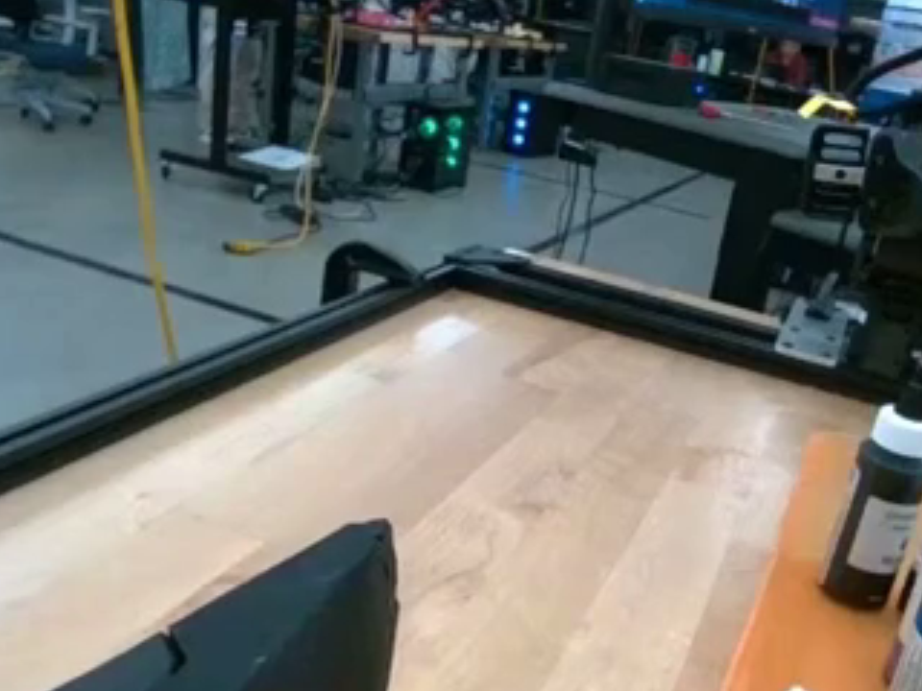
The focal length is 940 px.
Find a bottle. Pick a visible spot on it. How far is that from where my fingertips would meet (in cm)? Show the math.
Where the fingertips would meet: pixel (664, 538), depth: about 11.0 cm
Bottle: pixel (894, 470), depth: about 41.5 cm
Forward = object depth - fingertip depth = 41.5 - 11.0 = 30.5 cm
Right of the fingertips: about 13.1 cm
Down from the fingertips: about 2.4 cm
Distance = sqrt(forward^2 + right^2 + down^2) = sqrt(30.5^2 + 13.1^2 + 2.4^2) = 33.3 cm
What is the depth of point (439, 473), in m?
0.497
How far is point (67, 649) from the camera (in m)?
0.327
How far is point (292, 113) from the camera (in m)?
4.242
